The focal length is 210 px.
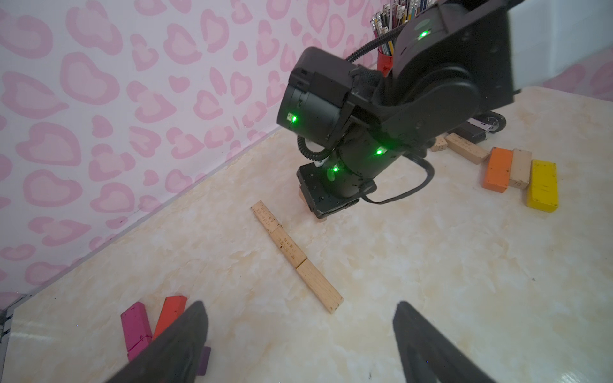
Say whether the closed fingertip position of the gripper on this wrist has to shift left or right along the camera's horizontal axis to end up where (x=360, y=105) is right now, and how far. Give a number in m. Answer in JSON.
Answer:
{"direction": "right", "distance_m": 0.044}

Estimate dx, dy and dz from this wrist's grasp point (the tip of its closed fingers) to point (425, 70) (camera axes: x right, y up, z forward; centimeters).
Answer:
(7.3, 11.6, 3.0)

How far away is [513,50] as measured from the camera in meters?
0.106

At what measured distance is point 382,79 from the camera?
6.10 inches

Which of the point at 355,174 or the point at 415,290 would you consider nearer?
the point at 355,174

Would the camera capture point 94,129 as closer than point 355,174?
No

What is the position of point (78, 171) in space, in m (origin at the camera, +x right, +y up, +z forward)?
(-0.410, 0.032, 0.396)

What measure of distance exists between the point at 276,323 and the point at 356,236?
0.564ft

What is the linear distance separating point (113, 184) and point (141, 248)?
138mm

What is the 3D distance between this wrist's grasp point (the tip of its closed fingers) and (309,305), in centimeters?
23.7

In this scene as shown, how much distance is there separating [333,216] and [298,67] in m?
0.265

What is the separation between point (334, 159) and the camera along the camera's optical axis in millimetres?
209

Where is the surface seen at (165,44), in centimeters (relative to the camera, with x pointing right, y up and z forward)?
(-24.3, 24.6, 38.7)

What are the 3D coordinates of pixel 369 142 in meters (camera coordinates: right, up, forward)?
(0.054, 0.034, 0.166)

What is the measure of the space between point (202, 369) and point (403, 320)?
0.312 metres

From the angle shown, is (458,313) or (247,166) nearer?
(458,313)

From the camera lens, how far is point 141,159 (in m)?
0.450

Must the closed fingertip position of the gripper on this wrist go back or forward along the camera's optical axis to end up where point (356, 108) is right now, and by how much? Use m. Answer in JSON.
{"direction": "forward", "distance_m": 0.071}

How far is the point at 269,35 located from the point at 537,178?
0.561 metres

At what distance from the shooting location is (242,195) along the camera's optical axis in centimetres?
46.2

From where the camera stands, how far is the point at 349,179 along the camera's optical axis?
0.207 meters

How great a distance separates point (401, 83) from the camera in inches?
5.30

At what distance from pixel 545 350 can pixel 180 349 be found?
1.203 feet

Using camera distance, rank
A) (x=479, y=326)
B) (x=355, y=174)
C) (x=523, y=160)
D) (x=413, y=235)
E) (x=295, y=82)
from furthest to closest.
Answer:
(x=523, y=160) → (x=413, y=235) → (x=479, y=326) → (x=355, y=174) → (x=295, y=82)

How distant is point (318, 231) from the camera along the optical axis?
14.78 inches

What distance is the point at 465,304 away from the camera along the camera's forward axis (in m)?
0.273

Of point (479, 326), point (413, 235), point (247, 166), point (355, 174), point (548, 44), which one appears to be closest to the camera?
point (548, 44)
